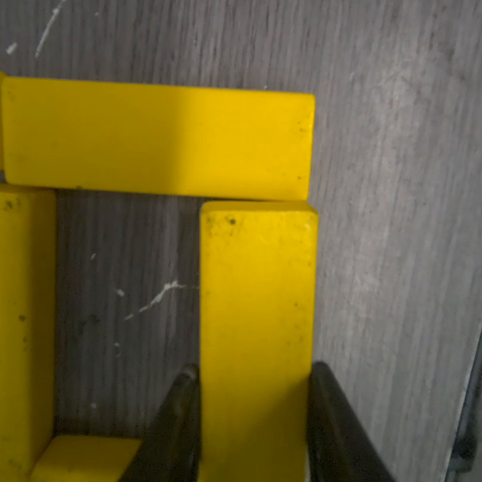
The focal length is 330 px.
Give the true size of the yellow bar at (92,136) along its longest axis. About 8.9cm
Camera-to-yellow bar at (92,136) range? About 9.4cm
